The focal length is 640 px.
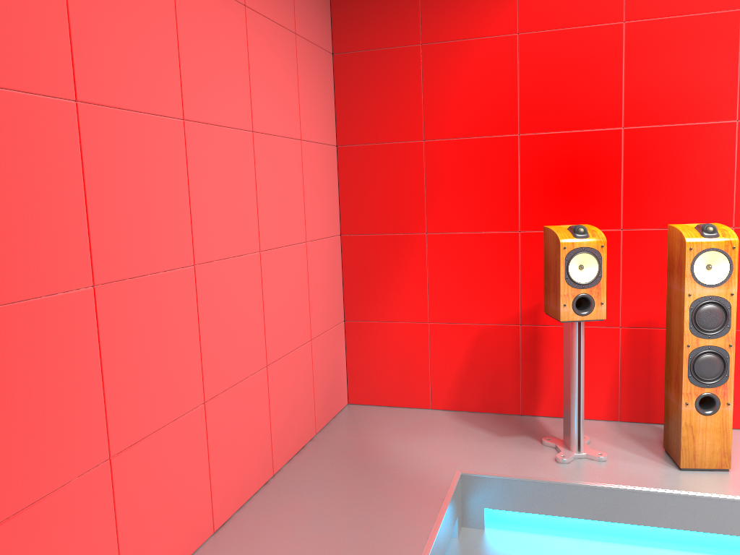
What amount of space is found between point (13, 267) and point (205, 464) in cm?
109

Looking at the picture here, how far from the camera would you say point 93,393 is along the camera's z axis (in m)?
1.77

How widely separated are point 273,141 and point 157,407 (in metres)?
1.31

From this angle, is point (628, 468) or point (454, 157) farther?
point (454, 157)

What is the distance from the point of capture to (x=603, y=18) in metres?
3.11

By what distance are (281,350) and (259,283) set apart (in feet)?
1.24

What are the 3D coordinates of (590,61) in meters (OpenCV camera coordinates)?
(1.09, -1.06, 3.15)

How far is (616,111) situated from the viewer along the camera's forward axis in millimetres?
3148

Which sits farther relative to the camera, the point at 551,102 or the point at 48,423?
the point at 551,102

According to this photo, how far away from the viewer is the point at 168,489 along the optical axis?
6.91ft

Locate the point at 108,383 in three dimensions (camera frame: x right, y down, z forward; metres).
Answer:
(-0.75, 0.30, 1.83)

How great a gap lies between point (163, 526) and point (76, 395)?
24.6 inches

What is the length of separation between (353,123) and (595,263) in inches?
60.7

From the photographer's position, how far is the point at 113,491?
1854 millimetres

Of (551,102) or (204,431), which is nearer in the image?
(204,431)

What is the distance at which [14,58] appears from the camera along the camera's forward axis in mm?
1521

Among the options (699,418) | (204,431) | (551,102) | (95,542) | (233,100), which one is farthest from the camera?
(551,102)

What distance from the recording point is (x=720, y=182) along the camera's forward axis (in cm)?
305

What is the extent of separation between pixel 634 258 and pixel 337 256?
156cm

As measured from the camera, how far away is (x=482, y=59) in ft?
10.8

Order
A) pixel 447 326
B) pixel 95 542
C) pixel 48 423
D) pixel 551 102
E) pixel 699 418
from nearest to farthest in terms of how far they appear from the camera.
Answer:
pixel 48 423 < pixel 95 542 < pixel 699 418 < pixel 551 102 < pixel 447 326

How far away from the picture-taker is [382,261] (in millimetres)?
3607

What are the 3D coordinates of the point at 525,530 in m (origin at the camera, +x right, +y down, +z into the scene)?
(0.67, 1.10, 2.78)
